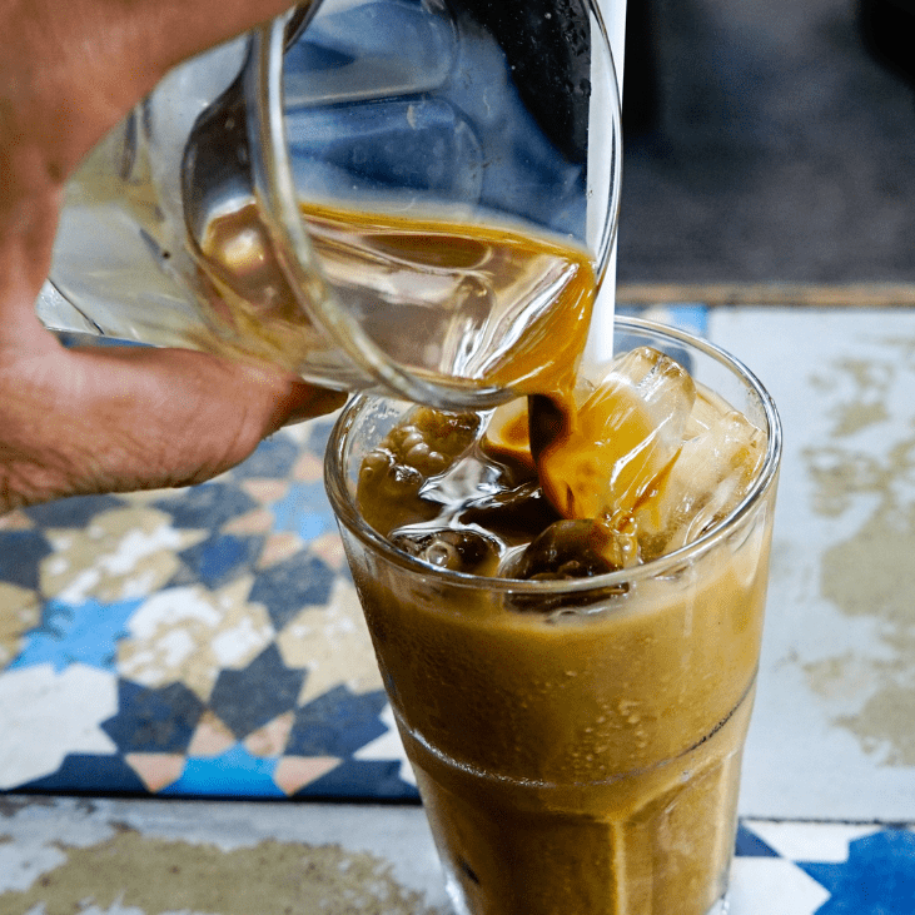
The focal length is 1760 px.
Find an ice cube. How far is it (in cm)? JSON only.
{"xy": [618, 438], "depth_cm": 33.8}
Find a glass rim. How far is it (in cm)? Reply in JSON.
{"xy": [590, 582], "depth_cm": 30.5}
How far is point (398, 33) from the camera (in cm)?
33.2
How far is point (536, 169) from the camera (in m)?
0.344
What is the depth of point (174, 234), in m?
0.277
